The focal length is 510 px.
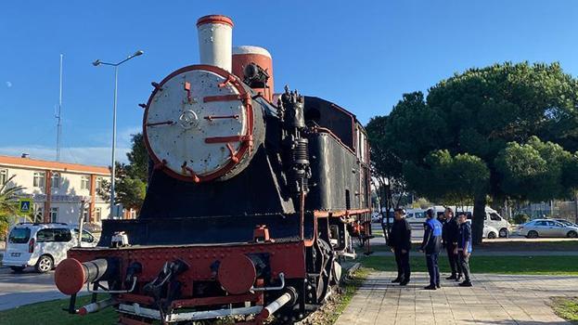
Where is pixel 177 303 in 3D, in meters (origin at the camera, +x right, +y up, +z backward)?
(-1.13, -1.43, -5.13)

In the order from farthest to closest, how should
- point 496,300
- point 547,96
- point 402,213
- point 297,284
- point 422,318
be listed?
1. point 547,96
2. point 402,213
3. point 496,300
4. point 422,318
5. point 297,284

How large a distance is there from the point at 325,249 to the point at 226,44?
9.76 ft

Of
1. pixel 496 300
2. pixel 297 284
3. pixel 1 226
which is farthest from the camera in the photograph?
pixel 1 226

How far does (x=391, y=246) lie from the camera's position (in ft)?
35.6

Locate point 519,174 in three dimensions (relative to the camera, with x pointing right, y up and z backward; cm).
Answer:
(885, -45, -1947)

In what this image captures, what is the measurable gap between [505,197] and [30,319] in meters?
18.9

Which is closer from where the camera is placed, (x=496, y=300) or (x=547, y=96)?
(x=496, y=300)

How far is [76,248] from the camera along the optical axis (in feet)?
18.7

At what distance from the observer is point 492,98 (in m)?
21.2

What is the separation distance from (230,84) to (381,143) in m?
18.2

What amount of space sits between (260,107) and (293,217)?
4.98ft

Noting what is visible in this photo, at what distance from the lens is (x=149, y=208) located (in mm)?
6441

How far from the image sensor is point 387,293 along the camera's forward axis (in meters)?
9.52

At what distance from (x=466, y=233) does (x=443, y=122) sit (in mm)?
11542

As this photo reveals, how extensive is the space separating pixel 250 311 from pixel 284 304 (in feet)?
1.13

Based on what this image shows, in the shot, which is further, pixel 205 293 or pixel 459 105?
pixel 459 105

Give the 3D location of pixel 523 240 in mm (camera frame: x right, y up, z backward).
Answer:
(13497, -4455, -29094)

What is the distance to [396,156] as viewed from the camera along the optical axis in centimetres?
2353

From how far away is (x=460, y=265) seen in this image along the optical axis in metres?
10.8

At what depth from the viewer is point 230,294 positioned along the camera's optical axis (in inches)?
211

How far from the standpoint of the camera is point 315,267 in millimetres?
5879

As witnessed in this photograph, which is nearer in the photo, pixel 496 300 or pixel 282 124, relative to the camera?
pixel 282 124
